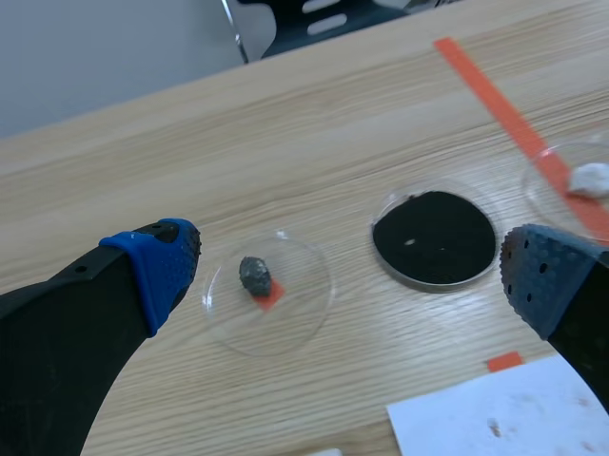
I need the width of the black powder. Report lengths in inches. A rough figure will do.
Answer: around 3 inches
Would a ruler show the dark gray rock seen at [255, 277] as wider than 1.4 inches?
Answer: no
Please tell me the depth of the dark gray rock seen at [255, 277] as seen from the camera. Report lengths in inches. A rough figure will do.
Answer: around 10 inches
